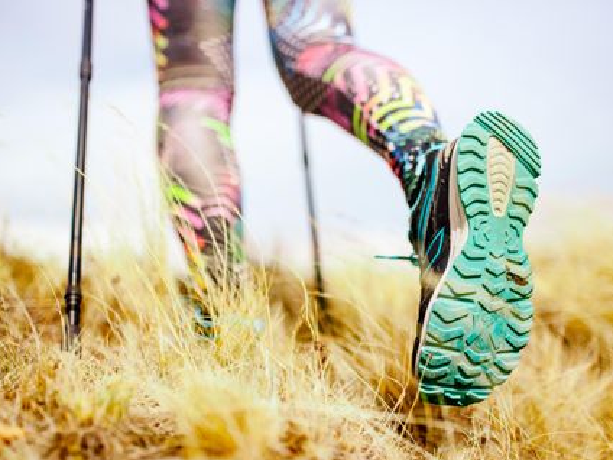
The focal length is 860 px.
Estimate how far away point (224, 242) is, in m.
0.94
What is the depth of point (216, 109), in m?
0.99
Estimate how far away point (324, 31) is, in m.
1.01
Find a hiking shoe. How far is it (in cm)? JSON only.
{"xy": [473, 261], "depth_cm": 81.3}
